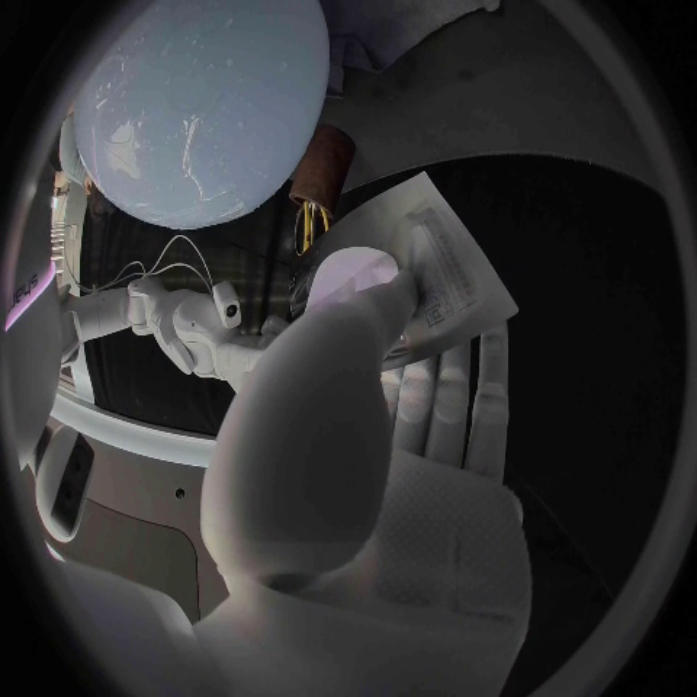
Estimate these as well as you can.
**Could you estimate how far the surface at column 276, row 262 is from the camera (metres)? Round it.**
The camera is 1.11 metres from the surface at column 276, row 262.

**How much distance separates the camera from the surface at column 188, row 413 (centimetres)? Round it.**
Somewhere near 115 centimetres.

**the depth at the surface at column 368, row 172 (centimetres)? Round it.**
The camera is 34 centimetres from the surface at column 368, row 172.

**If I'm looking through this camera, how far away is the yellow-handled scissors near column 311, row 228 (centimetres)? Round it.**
32 centimetres from the camera.

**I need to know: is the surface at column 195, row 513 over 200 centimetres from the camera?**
no

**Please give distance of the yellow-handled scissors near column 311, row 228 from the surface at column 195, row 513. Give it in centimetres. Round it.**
It's about 151 centimetres.

